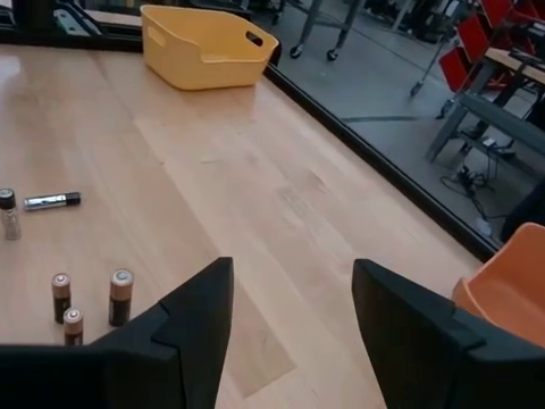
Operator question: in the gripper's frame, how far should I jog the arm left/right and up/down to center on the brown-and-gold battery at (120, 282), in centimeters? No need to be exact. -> Shift 10 centimeters left and 7 centimeters down.
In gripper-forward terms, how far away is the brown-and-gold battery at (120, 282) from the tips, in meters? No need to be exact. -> Looks like 0.10 meters.
